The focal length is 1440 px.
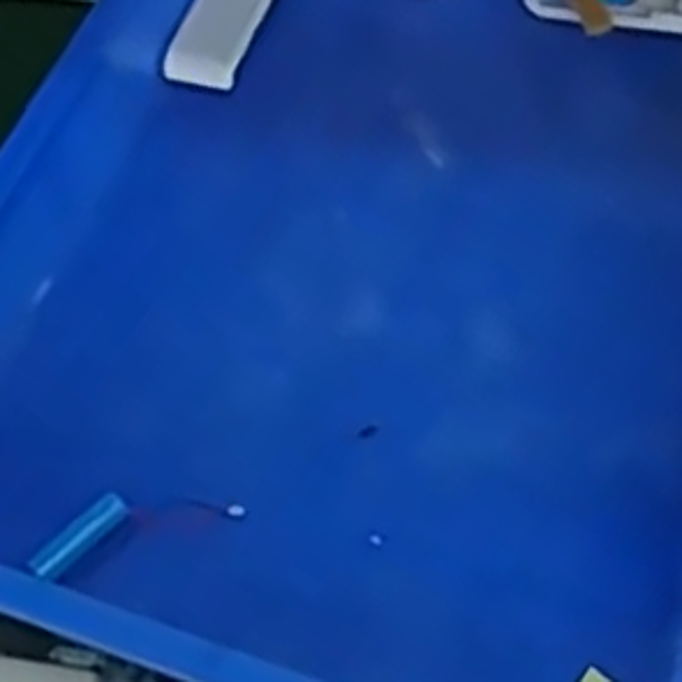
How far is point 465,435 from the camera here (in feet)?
2.130

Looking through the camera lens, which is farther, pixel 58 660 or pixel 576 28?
pixel 576 28

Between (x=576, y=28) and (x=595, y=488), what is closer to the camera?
(x=595, y=488)

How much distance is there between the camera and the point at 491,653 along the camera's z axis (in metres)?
0.599

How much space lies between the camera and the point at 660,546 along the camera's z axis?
24.16 inches

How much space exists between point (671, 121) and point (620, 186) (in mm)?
50

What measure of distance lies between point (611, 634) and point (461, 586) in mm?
66

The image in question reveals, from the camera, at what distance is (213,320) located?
679 mm

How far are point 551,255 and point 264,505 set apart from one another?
0.193 metres

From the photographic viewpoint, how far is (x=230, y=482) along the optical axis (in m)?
0.638

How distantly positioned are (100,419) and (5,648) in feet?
0.365

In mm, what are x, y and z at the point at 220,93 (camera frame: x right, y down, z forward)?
(-63, -128, 750)

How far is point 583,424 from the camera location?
2.135 feet

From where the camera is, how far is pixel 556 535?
0.621 m

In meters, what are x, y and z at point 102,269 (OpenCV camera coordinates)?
(-0.115, -0.034, 0.692)

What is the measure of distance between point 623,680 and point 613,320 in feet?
0.585

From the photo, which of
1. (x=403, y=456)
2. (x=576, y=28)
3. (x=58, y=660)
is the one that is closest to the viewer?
(x=58, y=660)

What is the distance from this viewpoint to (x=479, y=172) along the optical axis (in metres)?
0.741

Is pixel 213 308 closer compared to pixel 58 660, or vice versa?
pixel 58 660

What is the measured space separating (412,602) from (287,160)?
24.4 centimetres

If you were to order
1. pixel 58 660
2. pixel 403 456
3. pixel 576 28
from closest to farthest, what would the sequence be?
pixel 58 660
pixel 403 456
pixel 576 28

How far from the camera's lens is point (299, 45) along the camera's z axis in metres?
0.776

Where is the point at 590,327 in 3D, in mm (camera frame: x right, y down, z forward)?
(117, -6, 681)
